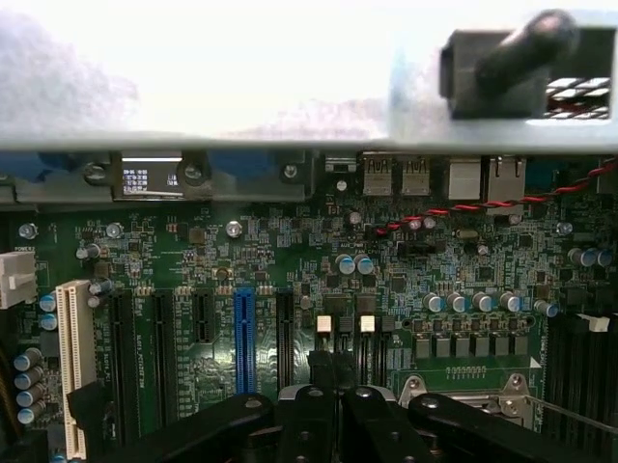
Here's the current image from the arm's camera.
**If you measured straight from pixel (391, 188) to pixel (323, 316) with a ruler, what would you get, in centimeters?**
6.8 cm

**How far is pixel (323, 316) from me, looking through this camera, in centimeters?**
17.8 cm

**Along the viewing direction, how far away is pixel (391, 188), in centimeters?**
17.8 cm

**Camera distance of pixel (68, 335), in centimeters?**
17.7 cm

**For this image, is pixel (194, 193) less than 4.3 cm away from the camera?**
no

